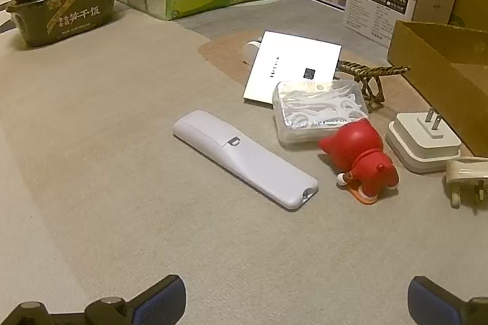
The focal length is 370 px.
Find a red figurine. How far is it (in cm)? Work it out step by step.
Pixel: (355, 149)
Edge pixels: (342, 126), (378, 197)
Apparent size = sqrt((378 - 342)**2 + (197 - 126)**2) = 80 px
Actual size ~ 6.5 cm
Depth = focal length * actual size / apparent size = 370 * 6.5 / 80 = 30.1 cm
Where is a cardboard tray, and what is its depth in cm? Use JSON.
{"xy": [449, 66], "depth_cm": 38.1}
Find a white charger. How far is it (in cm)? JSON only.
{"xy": [425, 142], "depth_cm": 32.6}
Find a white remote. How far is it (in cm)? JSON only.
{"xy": [212, 135], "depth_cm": 31.5}
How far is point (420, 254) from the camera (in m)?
0.270
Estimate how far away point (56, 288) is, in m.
0.207
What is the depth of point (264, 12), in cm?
60.1
